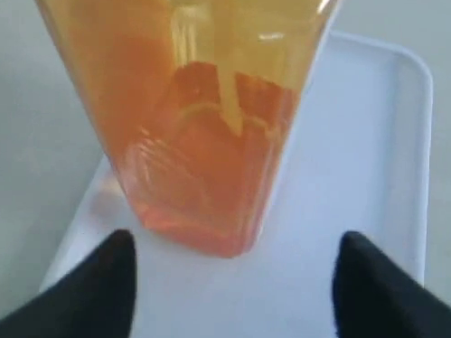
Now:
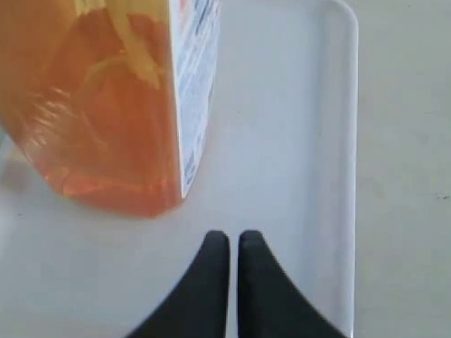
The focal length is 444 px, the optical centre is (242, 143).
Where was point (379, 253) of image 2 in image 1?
hidden
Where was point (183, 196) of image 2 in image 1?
[258, 240]
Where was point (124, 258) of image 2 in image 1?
[199, 293]
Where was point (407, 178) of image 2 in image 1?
out of view
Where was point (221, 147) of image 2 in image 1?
[293, 194]
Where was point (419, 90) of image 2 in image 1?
out of view
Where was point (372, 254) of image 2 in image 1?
hidden
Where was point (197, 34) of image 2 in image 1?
[305, 106]
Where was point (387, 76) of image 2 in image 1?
out of view
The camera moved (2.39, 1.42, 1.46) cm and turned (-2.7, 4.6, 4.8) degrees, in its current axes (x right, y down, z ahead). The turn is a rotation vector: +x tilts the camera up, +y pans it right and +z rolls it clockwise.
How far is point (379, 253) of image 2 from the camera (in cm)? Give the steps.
Same point in image 1: hidden, so can't triangulate
Estimated depth ≈ 24.4 cm
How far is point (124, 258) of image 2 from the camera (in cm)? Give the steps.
Same point in image 1: (199, 293)
Lens distortion: small
With the camera's turn undone = (199, 293) rotated by (2.7, -4.6, -4.8) degrees = (175, 276)
Parallax in x = 175 − 124 = 51 px
Pixels from centre = 175 − 242 = -67 px
Depth = (focal length × move right − pixels from centre × move ahead) / parallax = (444 × 2.39 − (-67) × 1.46) / 51 = (1061.16 − (-97.82)) / 51 = 1158.98 / 51 = 22.7 cm
